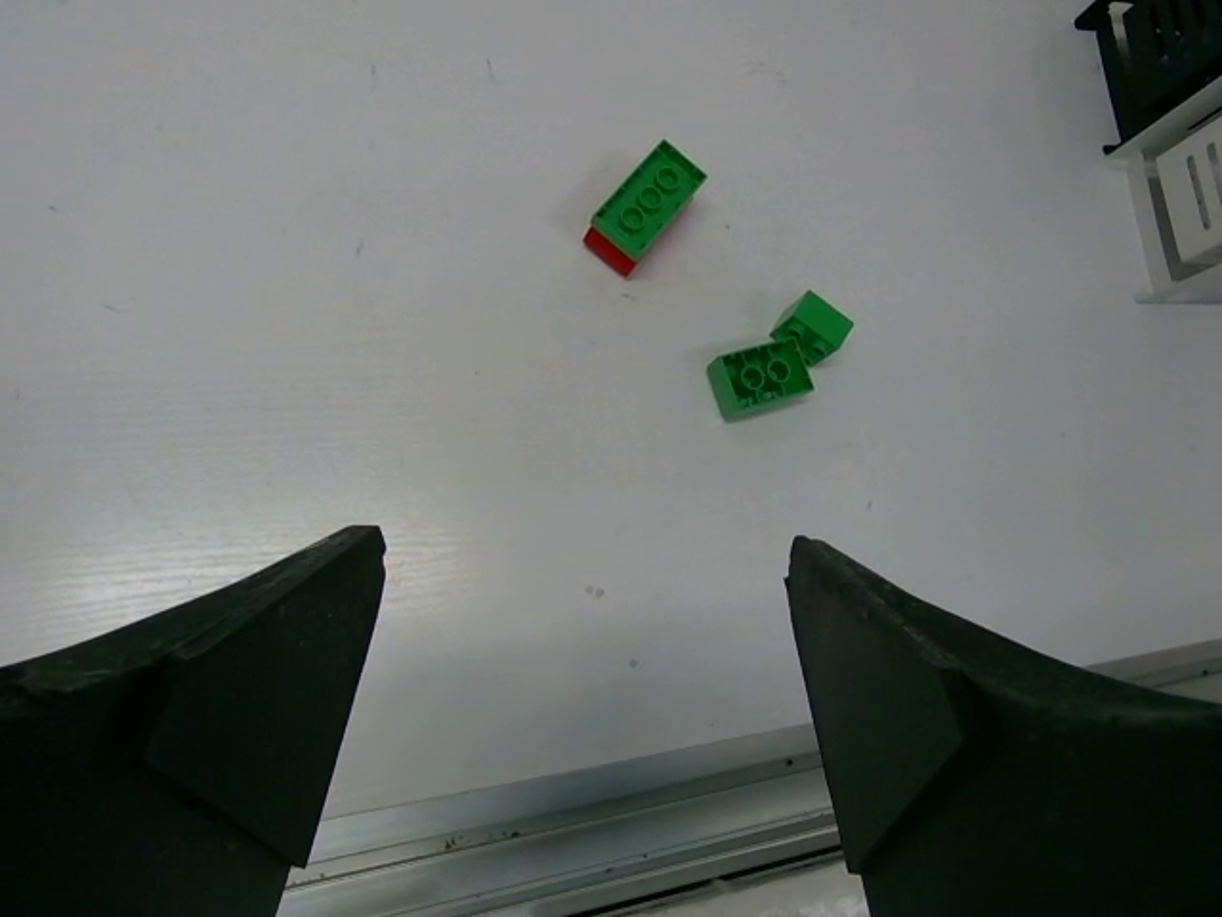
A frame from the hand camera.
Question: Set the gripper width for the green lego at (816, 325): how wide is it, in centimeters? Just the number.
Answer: 3.3

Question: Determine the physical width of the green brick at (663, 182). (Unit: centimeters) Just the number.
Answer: 3.1

